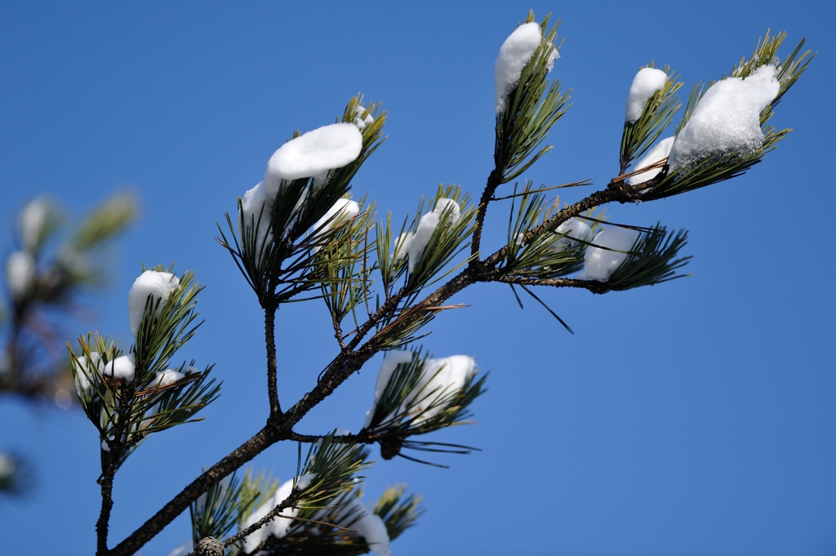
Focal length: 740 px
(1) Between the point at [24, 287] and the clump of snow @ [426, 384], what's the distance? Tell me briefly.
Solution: roughly 43.4 centimetres
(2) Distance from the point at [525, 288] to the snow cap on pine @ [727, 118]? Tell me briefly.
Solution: approx 17.7 centimetres
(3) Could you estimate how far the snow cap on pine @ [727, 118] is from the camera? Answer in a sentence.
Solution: I'd say 48.8 centimetres.
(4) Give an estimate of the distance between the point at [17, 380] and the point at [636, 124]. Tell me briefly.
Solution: roughly 64.2 centimetres
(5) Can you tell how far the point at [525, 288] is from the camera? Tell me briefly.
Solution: 54.5 centimetres or so.
